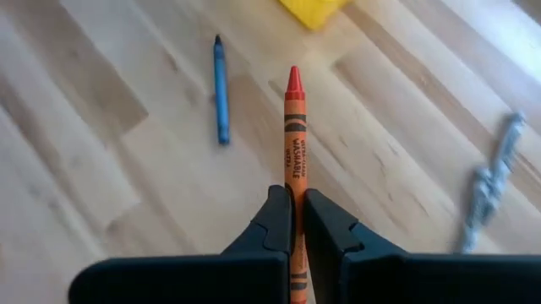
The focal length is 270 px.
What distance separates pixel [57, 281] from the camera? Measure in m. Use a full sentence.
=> The range from the camera to pixel [57, 281] is 0.197 m.
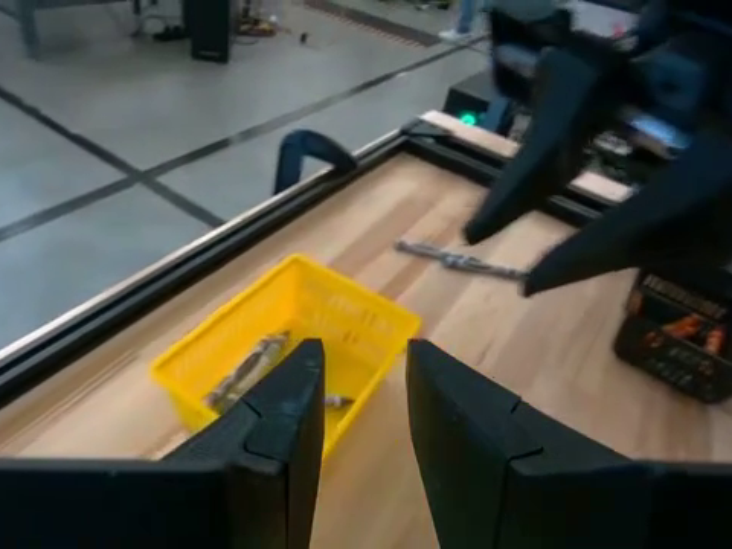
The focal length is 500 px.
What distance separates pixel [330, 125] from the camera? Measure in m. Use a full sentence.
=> The range from the camera to pixel [330, 125] is 2.860 m.
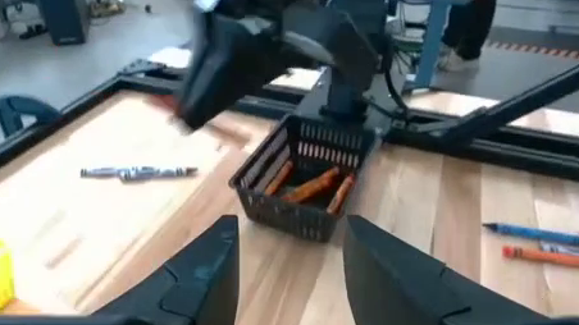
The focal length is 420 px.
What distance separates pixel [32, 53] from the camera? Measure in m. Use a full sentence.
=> The range from the camera to pixel [32, 53] is 3.099 m.
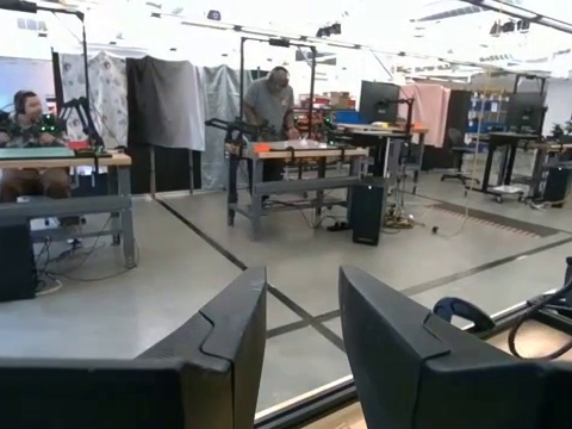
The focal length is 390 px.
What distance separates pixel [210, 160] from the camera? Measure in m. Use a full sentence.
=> The range from the camera to pixel [210, 160] is 5.345 m.
